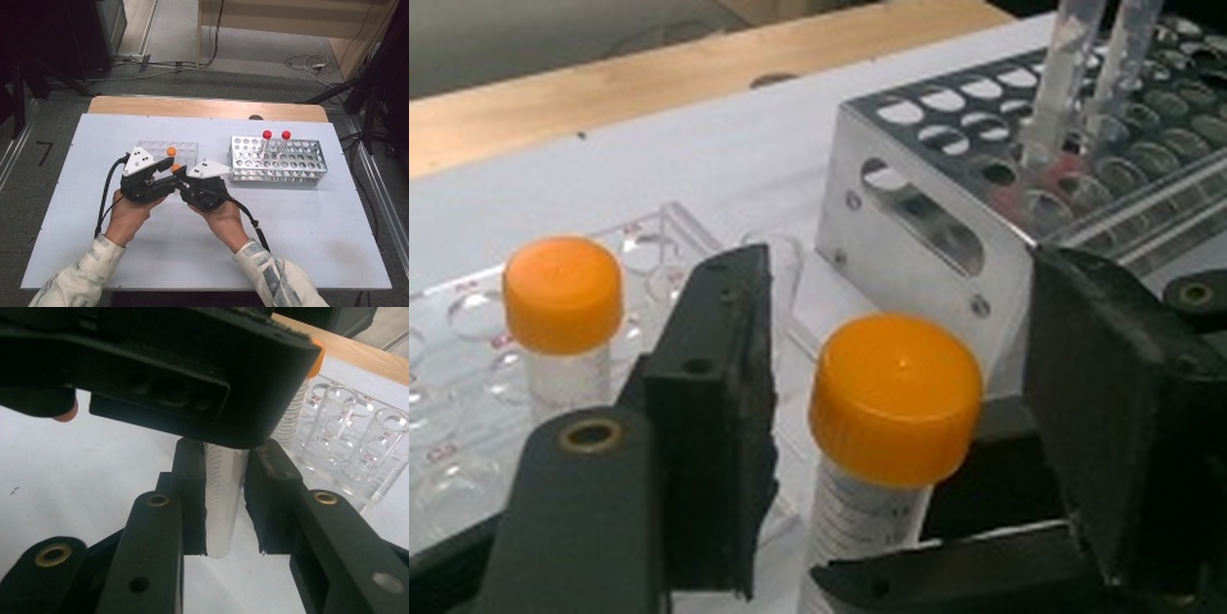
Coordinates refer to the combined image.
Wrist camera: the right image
Measured point to point, the orange cap at <894, 397> and point <1084, 277> are 2.6 centimeters apart.
The orange cap at <894, 397> appears at a camera distance of 9.4 centimeters.
Relative to the camera, point <1181, 126> sits at a depth of 31.8 centimeters.
The additional distance from the camera to point <479, 343>, beyond point <892, 433>, is 9.9 centimeters.
The camera sees point <1084, 277> at a depth of 8.7 centimeters.
In the comparison between point <820, 539> and point <1107, 250>, the closer to the camera is point <820, 539>.
From the lens, point <497, 354> is about 19.0 centimeters away.
